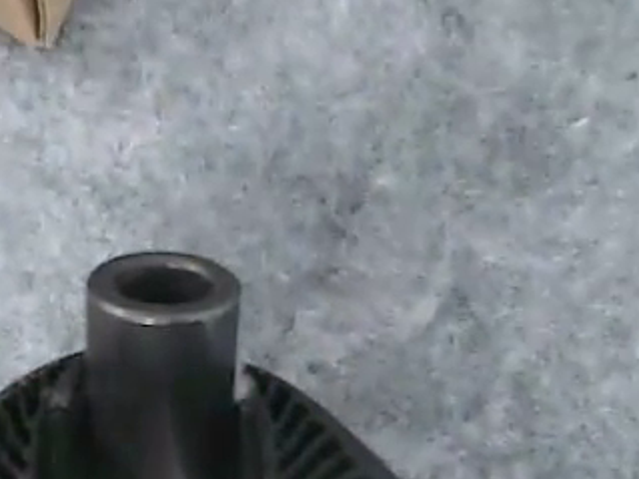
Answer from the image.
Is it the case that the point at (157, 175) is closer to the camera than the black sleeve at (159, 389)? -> no
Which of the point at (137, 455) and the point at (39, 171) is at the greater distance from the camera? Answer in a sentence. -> The point at (39, 171), it's more distant.
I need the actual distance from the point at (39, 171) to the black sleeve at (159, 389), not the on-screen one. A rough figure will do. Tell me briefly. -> Somewhere around 0.05 metres.
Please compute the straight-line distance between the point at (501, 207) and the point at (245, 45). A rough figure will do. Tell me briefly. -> Somewhere around 0.05 metres.
